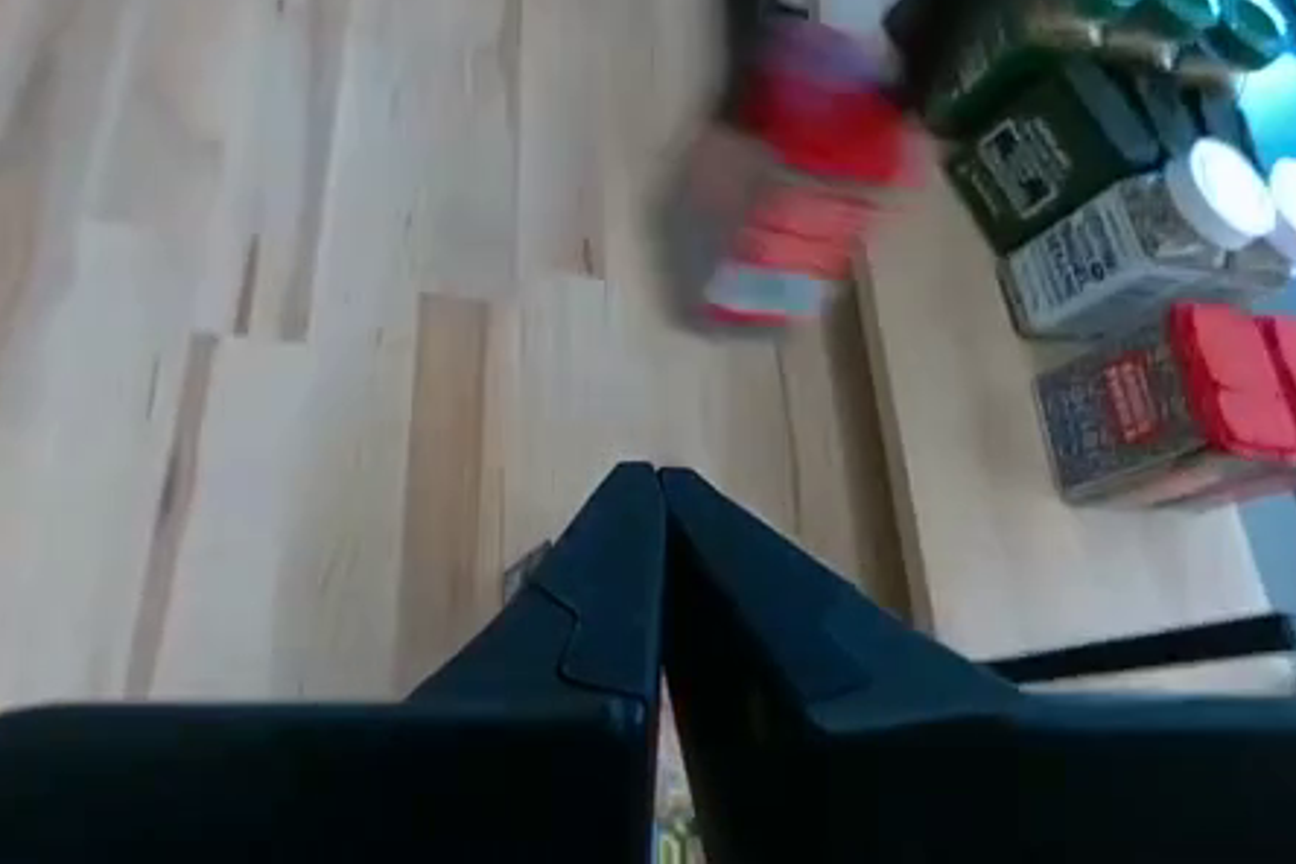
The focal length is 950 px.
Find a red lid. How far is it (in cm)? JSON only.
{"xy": [827, 118], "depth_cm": 26.9}
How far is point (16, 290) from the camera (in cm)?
35.1
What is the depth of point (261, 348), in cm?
37.3
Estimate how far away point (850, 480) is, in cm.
44.3
